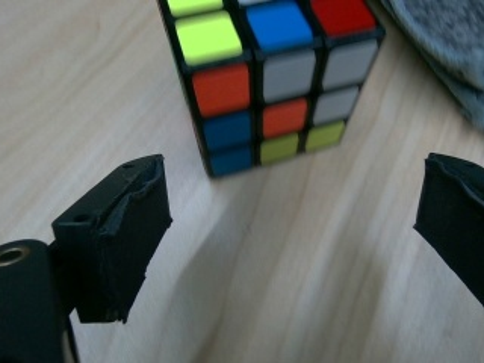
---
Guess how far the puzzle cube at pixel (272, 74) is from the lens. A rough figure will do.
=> The puzzle cube at pixel (272, 74) lies at roughly 9 cm from the camera.
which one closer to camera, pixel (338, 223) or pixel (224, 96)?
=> Between pixel (338, 223) and pixel (224, 96), the one that comes first in depth is pixel (224, 96).
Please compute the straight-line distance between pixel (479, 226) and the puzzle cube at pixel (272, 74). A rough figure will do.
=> The actual distance between pixel (479, 226) and the puzzle cube at pixel (272, 74) is close to 6 cm.
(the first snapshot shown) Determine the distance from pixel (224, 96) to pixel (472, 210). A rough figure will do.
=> Measured point to point, pixel (224, 96) and pixel (472, 210) are 7 cm apart.
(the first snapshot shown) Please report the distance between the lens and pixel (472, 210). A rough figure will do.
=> The camera depth at pixel (472, 210) is 7 cm.
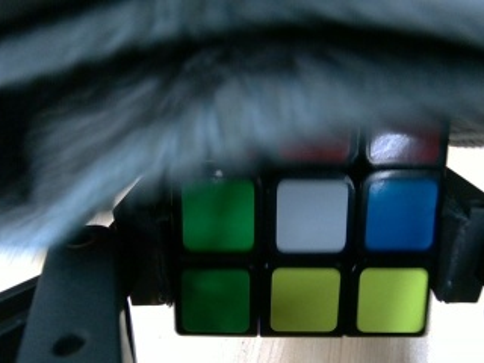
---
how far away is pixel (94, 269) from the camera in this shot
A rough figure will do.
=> From the viewpoint of this photo, pixel (94, 269) is 6 cm away.
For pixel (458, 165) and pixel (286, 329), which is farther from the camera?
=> From the camera's viewpoint, the farther of pixel (458, 165) and pixel (286, 329) is pixel (458, 165).
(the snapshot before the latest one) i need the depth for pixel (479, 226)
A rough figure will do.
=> The image puts pixel (479, 226) at a depth of 7 cm.
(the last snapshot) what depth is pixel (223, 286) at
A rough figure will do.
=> Looking through the camera, pixel (223, 286) is about 8 cm away.
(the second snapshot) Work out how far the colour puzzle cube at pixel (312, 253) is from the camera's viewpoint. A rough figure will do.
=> From the look of it, the colour puzzle cube at pixel (312, 253) is 8 cm from the camera.
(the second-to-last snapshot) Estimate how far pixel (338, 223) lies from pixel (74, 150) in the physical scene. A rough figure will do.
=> As the crow flies, pixel (74, 150) to pixel (338, 223) is 11 cm.
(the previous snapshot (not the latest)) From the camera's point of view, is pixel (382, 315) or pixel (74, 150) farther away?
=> Of pixel (74, 150) and pixel (382, 315), the more remote from the camera is pixel (74, 150).
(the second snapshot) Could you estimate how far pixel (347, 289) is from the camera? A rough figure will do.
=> Seen from the camera, pixel (347, 289) lies at a depth of 8 cm.
